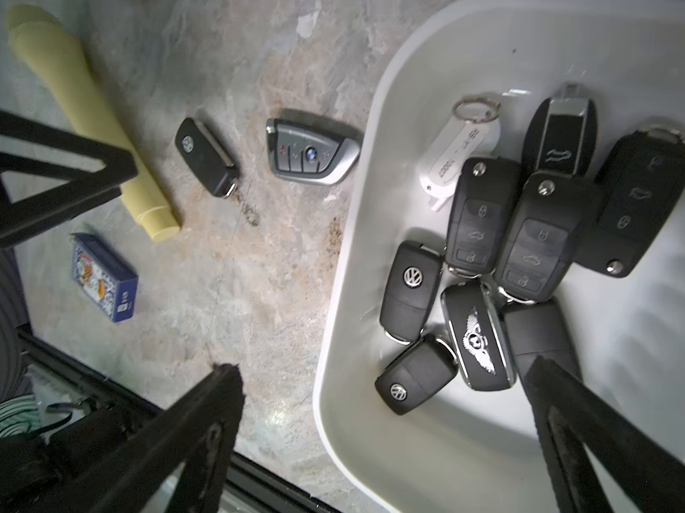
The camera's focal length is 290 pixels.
To push the black plastic car key at <421, 371> closer to the yellow cylinder at <41, 43>, which way in the camera image should the gripper shove it, left or right?
Options: left | right
Answer: left
The gripper is over the yellow cylinder at <41, 43> and must go to the black plastic car key at <421, 371>. Which way across the image should it move, left or right?
Options: right | left
Answer: right
Reading the picture as a north-up map, is the yellow cylinder at <41, 43> further south than the black plastic car key at <421, 371>?
Options: no | yes
Answer: no
